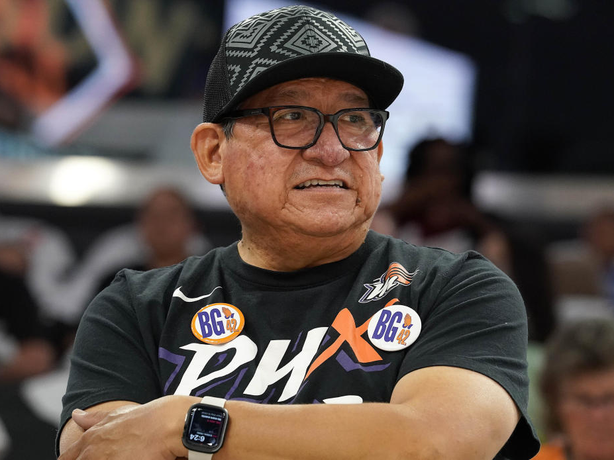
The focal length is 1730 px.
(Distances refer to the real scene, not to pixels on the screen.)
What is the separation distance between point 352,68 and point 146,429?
2.21 feet

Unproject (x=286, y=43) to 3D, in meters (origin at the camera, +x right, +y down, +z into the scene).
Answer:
(-0.03, -0.29, 2.73)

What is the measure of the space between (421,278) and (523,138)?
10009 mm

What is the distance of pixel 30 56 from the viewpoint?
11334 mm

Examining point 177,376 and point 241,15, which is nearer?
point 177,376

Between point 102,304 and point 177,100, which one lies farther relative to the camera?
point 177,100

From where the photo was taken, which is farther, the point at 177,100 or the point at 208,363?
the point at 177,100

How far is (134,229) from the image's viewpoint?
385 inches

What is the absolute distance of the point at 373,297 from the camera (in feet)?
8.93

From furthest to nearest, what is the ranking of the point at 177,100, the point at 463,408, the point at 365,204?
1. the point at 177,100
2. the point at 365,204
3. the point at 463,408

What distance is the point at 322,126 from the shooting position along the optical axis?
2.72 m

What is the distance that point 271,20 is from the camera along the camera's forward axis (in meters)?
2.79

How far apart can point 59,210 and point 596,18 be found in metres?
4.49

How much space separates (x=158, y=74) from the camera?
11585 millimetres

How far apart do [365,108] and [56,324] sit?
18.6 feet

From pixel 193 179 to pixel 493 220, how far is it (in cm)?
419

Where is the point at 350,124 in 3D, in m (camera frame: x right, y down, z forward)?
(0.07, -0.17, 2.82)

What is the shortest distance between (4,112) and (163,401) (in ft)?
29.2

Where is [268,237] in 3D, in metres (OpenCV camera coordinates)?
(-0.06, 0.01, 2.91)

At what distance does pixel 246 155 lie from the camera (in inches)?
112

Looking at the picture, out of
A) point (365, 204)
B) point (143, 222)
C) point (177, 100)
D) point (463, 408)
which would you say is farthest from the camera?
point (177, 100)

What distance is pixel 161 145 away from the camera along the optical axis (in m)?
11.5

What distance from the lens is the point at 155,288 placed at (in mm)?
2945
